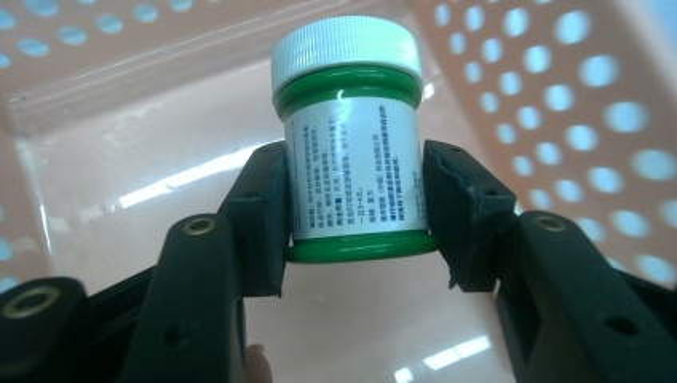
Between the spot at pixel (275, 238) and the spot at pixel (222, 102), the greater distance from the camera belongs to the spot at pixel (222, 102).
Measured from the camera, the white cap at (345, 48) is 8.8cm away.
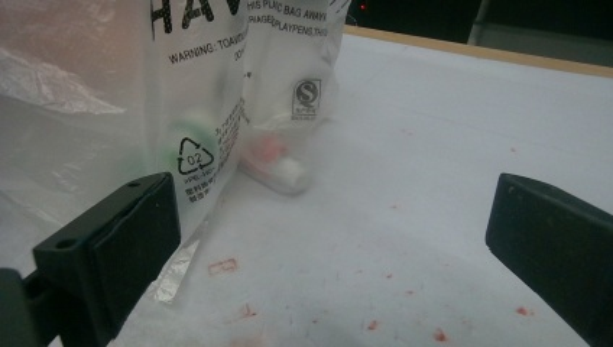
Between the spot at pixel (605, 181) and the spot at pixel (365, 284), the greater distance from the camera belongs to the spot at pixel (605, 181).
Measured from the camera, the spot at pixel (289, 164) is 20.1cm away.
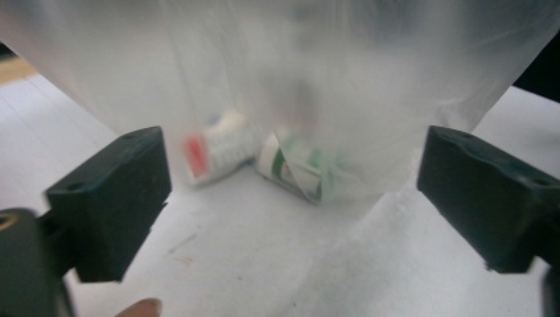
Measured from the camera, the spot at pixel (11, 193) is 21.3cm away.
